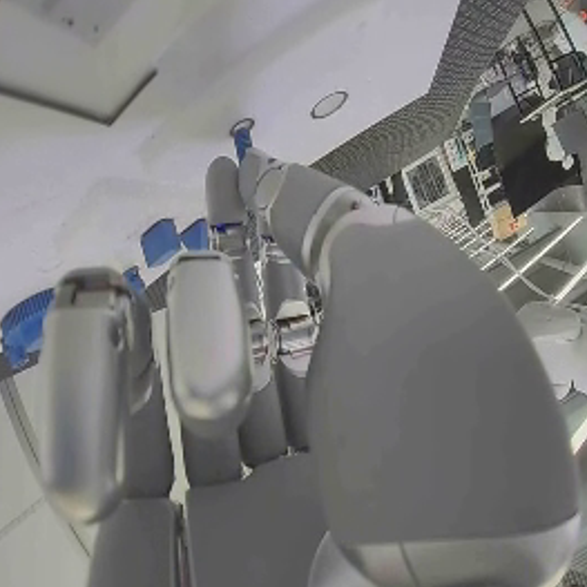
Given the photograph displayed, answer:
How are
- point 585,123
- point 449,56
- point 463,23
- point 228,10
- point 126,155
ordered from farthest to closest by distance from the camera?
1. point 585,123
2. point 449,56
3. point 463,23
4. point 126,155
5. point 228,10

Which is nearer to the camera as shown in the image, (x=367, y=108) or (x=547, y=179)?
(x=367, y=108)

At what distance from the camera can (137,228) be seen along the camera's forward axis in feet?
0.544

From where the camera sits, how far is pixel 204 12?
2.52 inches

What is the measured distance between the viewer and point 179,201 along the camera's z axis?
0.167 meters

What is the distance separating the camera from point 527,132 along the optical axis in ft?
6.287

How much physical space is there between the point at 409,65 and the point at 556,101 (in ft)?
7.958

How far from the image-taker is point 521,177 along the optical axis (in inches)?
82.78

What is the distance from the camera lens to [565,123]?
1429 mm

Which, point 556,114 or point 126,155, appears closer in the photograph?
point 126,155

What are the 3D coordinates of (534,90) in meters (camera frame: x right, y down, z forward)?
(1.791, -1.236, 1.578)

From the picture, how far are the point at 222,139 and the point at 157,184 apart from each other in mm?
37

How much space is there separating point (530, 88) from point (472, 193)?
1.451 meters

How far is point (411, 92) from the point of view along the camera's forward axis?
0.197m

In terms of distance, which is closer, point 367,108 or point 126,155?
point 126,155

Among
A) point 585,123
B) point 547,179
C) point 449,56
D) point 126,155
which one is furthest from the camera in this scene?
point 547,179

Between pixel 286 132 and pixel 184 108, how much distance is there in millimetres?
74

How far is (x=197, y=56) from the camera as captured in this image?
0.079 m

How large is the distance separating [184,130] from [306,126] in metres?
0.080

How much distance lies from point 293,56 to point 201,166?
66 millimetres

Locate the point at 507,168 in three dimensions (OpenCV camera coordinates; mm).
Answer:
(1860, -874, 2101)

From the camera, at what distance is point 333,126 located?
0.186 metres

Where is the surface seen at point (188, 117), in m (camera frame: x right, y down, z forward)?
(-0.041, -0.053, 0.104)
